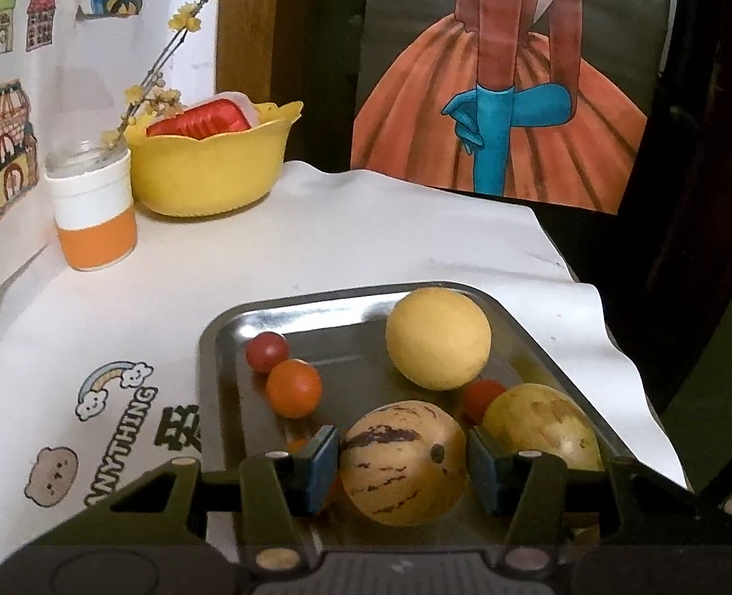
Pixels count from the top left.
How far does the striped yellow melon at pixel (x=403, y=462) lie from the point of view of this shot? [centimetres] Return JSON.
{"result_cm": 13.2}
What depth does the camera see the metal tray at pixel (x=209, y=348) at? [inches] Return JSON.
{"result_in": 9.5}
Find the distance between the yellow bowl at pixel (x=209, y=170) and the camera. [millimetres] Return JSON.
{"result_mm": 363}
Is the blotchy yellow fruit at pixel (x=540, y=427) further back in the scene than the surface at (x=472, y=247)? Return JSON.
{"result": false}
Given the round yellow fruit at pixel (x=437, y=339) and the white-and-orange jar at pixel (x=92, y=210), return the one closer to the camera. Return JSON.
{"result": "round yellow fruit"}
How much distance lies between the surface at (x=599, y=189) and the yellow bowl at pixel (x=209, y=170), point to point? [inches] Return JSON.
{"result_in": 30.9}
